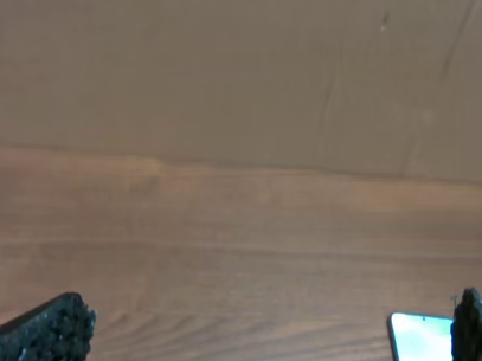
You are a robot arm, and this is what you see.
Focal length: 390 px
Question: My camera shows the phone at <419, 332>; should I move up or down in this frame to point straight at it? Answer in JSON.
Answer: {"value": "down"}

Question: I need to center on the phone at <419, 332>. Shift left or right? Answer in JSON.
Answer: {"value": "right"}

